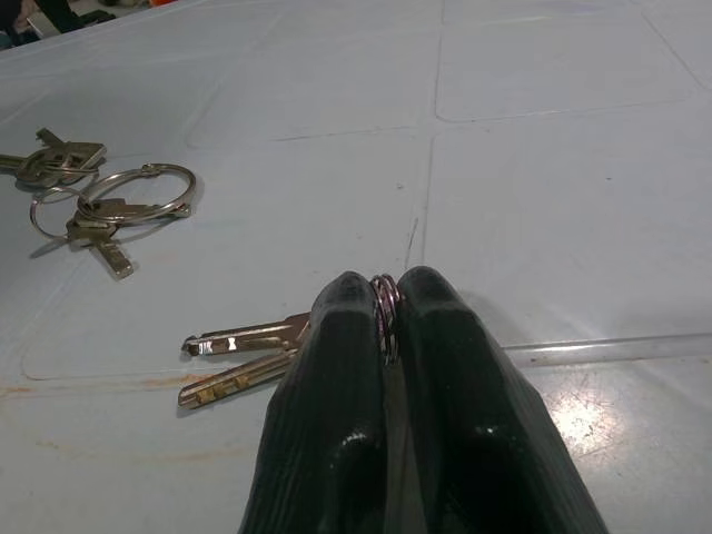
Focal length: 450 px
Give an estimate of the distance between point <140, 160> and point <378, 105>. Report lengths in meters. About 0.104 m.
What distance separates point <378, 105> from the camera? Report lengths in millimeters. About 194 mm.
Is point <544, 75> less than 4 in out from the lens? No.
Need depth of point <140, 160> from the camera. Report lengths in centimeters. About 18.9 cm.
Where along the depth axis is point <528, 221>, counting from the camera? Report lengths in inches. About 5.2 in.
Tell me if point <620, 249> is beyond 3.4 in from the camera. Yes.
